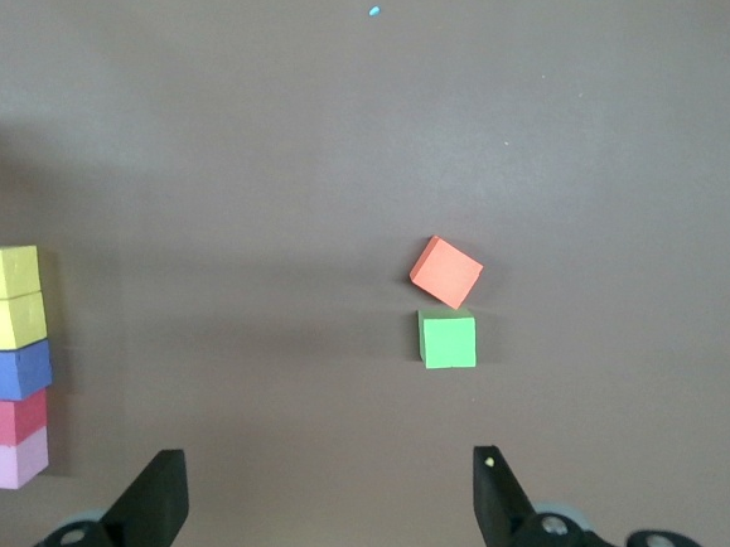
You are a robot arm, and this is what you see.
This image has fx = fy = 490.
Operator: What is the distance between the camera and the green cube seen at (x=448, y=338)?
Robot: 22.2 in.
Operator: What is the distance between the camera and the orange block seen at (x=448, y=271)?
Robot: 21.7 in.
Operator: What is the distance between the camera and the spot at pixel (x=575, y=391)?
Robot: 24.7 in.
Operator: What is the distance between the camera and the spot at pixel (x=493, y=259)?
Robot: 23.9 in.
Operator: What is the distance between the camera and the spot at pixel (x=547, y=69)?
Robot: 22.5 in.
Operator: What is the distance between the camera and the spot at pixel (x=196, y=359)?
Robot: 25.3 in.
